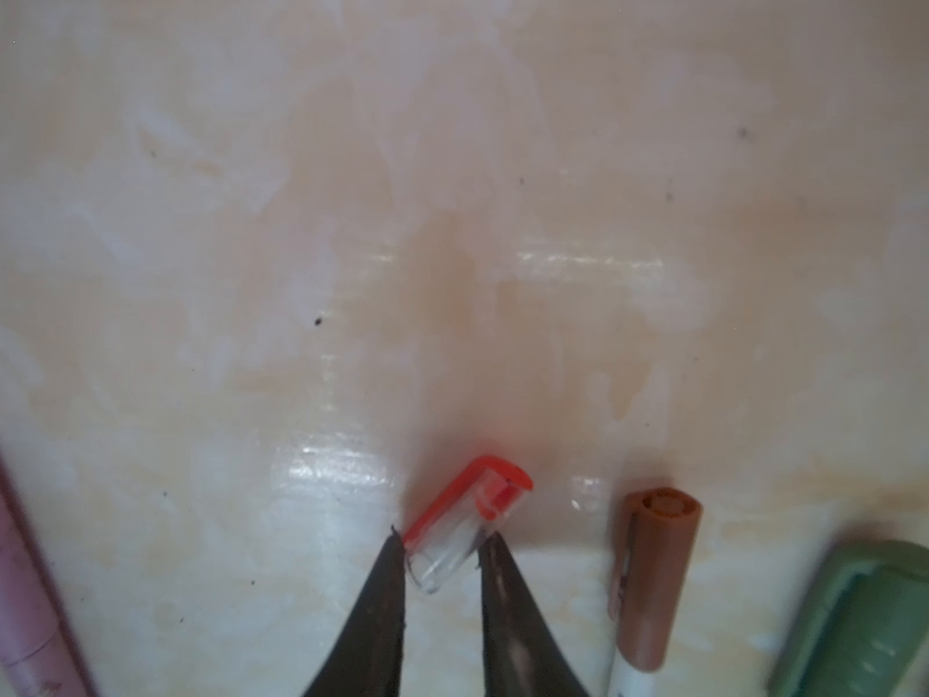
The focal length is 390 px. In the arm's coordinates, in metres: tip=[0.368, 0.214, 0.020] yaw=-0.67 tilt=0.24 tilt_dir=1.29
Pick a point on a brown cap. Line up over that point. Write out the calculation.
Brown cap: at (658, 572)
Spot straight below the gripper: (438, 553)
Offset right in the image ~ 0.049 m
Offset up in the image ~ 0.002 m
Image right, in the arm's axes = (cos(yaw), sin(yaw)) = (cos(-0.67), sin(-0.67)) = (0.784, -0.621)
Image up, in the arm's axes = (-sin(yaw), cos(yaw)) = (0.621, 0.784)
Move = offset right * image right + offset up * image up = 0.049 * (0.784, -0.621) + 0.002 * (0.621, 0.784) = (0.040, -0.029) m
New position = tip + move = (0.368, 0.214) + (0.040, -0.029) = (0.408, 0.185) m
Distance to move = sqrt(0.040**2 + (-0.029)**2) = 0.049 m
Lined up to begin with (within 0.02 m)? 0.049 >= 0.02, so no
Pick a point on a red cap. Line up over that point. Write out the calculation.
Red cap: at (467, 520)
Spot straight below the gripper: (438, 553)
Offset right in the image ~ 0.007 m
Offset up in the image ~ 0.012 m
Image right, in the arm's axes = (cos(yaw), sin(yaw)) = (cos(-0.67), sin(-0.67)) = (0.784, -0.621)
Image up, in the arm's axes = (-sin(yaw), cos(yaw)) = (0.621, 0.784)
Move = offset right * image right + offset up * image up = 0.007 * (0.784, -0.621) + 0.012 * (0.621, 0.784) = (0.013, 0.005) m
New position = tip + move = (0.368, 0.214) + (0.013, 0.005) = (0.381, 0.219) m
Distance to move = sqrt(0.013**2 + 0.005**2) = 0.014 m
Lined up to begin with (within 0.02 m)? 0.014 < 0.02, so yes
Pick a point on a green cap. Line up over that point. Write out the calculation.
Green cap: at (868, 615)
Spot straight below the gripper: (438, 553)
Offset right in the image ~ 0.096 m
Offset up in the image ~ -0.007 m
Image right, in the arm's axes = (cos(yaw), sin(yaw)) = (cos(-0.67), sin(-0.67)) = (0.784, -0.621)
Image up, in the arm's axes = (-sin(yaw), cos(yaw)) = (0.621, 0.784)
Move = offset right * image right + offset up * image up = 0.096 * (0.784, -0.621) + (-0.007) * (0.621, 0.784) = (0.071, -0.065) m
New position = tip + move = (0.368, 0.214) + (0.071, -0.065) = (0.439, 0.149) m
Distance to move = sqrt(0.071**2 + (-0.065)**2) = 0.096 m
Lined up to begin with (within 0.02 m)? 0.096 >= 0.02, so no
